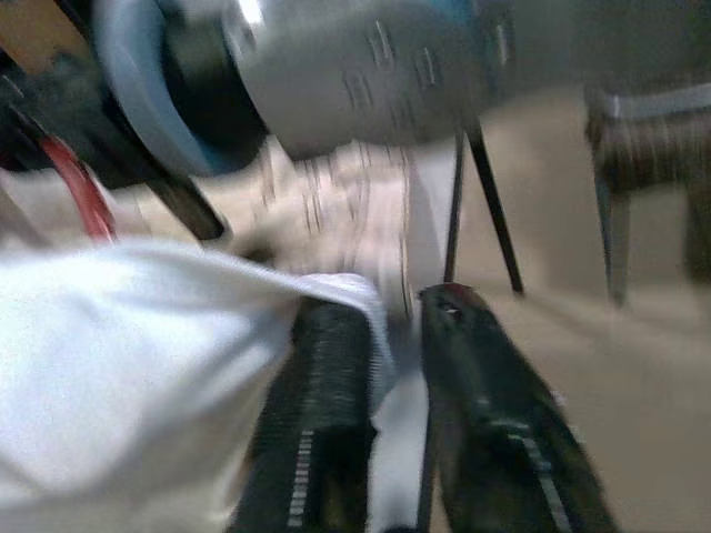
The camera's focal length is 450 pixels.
viewer distance to pixel (269, 253): 277 mm
pixel (521, 40) depth estimate: 102 mm
straight-line distance pixel (343, 395) to pixel (151, 104): 97 mm
pixel (412, 167) depth from viewpoint: 327 mm
pixel (446, 22) depth from viewpoint: 100 mm
closer: pixel (228, 156) or pixel (343, 395): pixel (343, 395)
